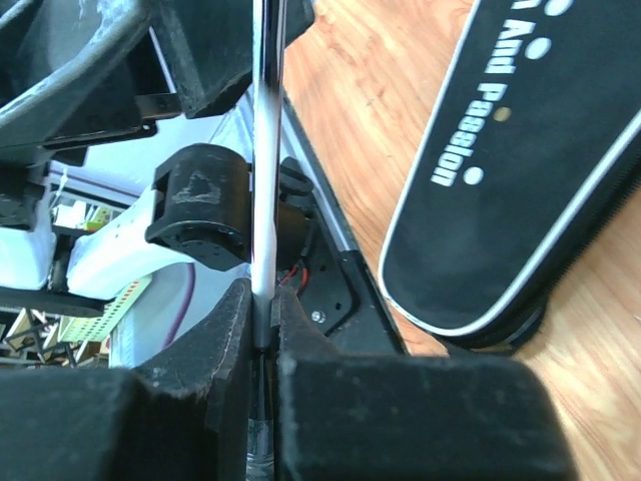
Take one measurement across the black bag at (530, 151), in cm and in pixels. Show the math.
Physical span: about 12.6 cm
Endpoints: (432, 114), (631, 191)
Apparent span = sqrt((631 - 432)^2 + (191 - 114)^2) = 213 px
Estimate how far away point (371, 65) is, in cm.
39.8
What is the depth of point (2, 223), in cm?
30.0
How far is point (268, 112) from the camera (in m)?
0.099
